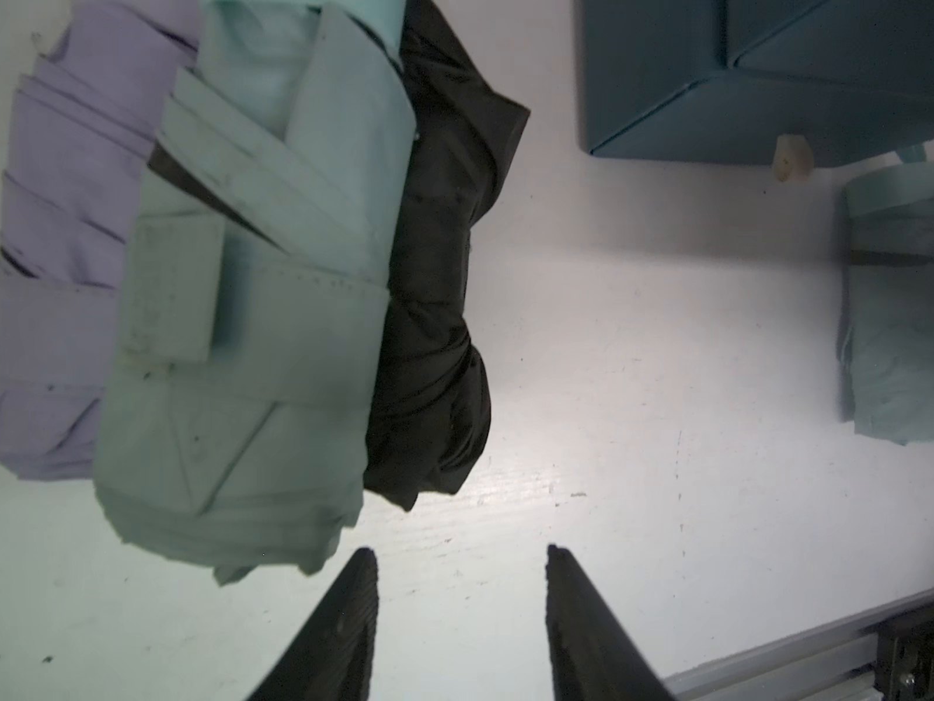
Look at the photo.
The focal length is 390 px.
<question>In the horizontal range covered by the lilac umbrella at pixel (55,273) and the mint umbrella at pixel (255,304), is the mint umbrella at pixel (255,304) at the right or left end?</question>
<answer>right</answer>
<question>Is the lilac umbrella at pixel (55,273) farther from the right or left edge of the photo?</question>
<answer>right</answer>
